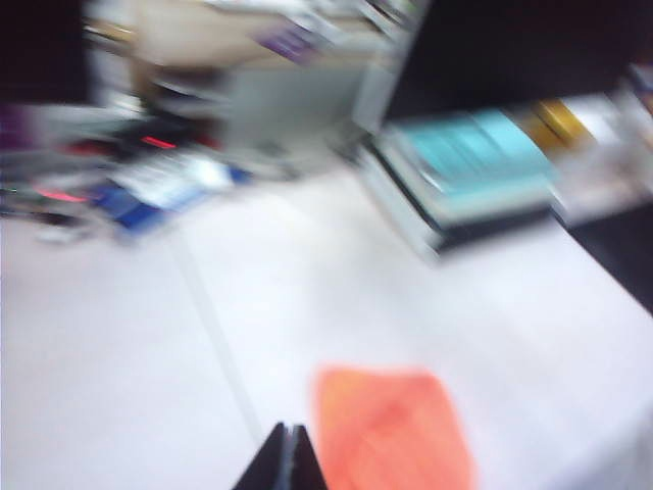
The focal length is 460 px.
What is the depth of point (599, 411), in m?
0.59
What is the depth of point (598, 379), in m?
0.63
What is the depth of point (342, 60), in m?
0.70
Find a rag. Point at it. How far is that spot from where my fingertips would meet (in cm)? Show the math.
Where the fingertips would meet: at (289, 431), depth: about 9.5 cm
Rag: at (393, 429), depth: about 50.9 cm
Ahead = object depth - fingertip depth = 50.9 - 9.5 = 41.4 cm
Right of the fingertips: about 7.3 cm
Down from the fingertips: about 16.3 cm
Total distance = sqrt(ahead^2 + right^2 + down^2) = sqrt(41.4^2 + 7.3^2 + 16.3^2) = 45.1 cm
